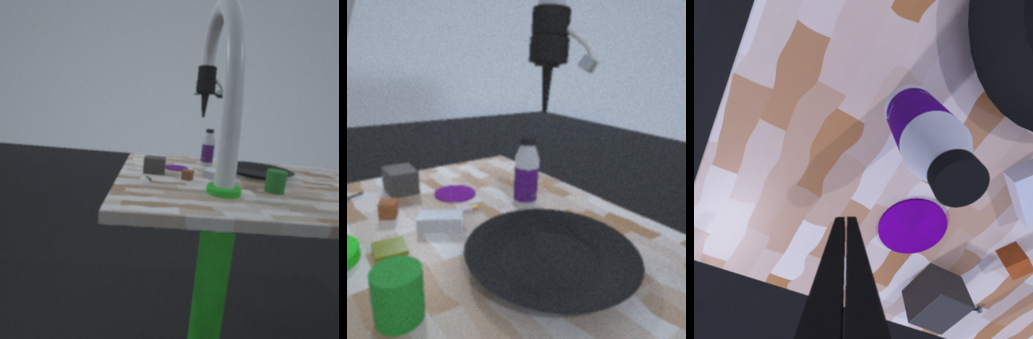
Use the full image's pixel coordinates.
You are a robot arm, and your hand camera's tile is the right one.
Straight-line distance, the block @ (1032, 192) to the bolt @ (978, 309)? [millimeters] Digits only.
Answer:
228
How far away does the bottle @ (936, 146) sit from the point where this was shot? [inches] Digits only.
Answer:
6.2
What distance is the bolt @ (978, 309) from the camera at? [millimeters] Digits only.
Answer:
422
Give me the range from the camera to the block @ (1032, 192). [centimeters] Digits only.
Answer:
29.5
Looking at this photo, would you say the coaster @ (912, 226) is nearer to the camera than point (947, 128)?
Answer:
No
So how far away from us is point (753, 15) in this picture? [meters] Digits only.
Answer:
0.219
